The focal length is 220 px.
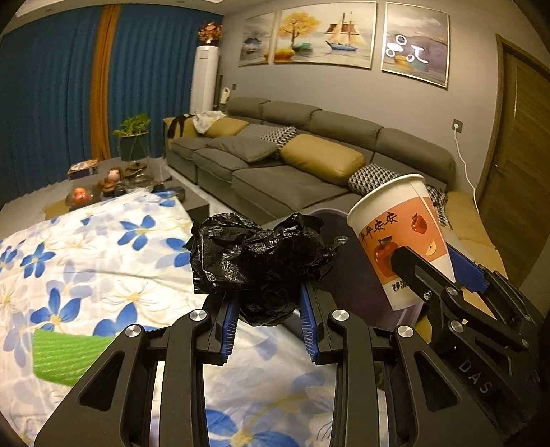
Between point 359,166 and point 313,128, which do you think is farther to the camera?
point 313,128

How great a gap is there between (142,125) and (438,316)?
1441 mm

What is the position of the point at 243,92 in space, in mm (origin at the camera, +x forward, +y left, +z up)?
(2544, 415, 1756)

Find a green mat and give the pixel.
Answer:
[63,358]

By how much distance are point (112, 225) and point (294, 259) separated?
41.2 centimetres

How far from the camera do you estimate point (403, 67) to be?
3.993 feet

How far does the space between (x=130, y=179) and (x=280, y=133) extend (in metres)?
1.388

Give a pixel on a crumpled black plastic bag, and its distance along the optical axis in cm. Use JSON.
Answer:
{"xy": [257, 253], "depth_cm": 9.3}

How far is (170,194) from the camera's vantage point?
0.475 meters

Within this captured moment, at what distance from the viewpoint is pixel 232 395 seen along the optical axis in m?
0.161

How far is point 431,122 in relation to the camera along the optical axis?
125.6cm

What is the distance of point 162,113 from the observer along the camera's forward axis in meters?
2.551

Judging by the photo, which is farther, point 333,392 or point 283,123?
point 283,123

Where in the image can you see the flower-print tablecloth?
[75, 261]

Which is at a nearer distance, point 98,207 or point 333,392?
point 333,392

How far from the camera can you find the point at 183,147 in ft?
6.543

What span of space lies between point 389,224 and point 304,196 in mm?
1161

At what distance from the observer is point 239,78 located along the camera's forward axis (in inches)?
98.35

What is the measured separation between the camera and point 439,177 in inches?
48.65

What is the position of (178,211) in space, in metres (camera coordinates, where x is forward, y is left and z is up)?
(0.436, 0.206, 0.025)

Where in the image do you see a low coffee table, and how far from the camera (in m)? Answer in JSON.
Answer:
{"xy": [195, 206], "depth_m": 0.946}
